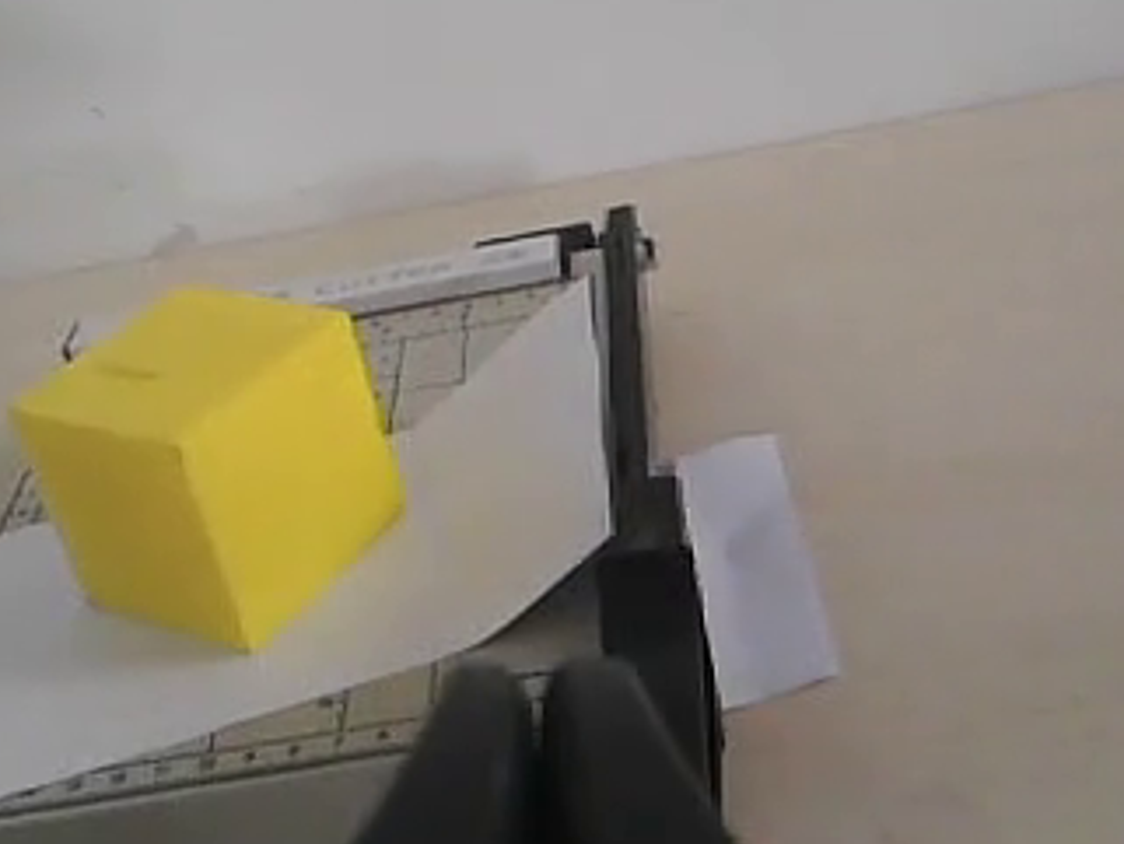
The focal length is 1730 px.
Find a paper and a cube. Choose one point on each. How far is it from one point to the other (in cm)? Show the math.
Paper: pixel (12, 691), depth: about 42.0 cm
Cube: pixel (215, 464), depth: about 39.6 cm
Offset in the image plane: about 7.8 cm
Depth offset = 42.0 - 39.6 = 2.4 cm
Distance = sqrt(offset in the image plane^2 + depth offset^2) = sqrt(7.8^2 + 2.4^2) = 8.2 cm
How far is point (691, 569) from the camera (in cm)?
37.6
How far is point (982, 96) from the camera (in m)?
0.67
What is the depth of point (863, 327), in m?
0.55
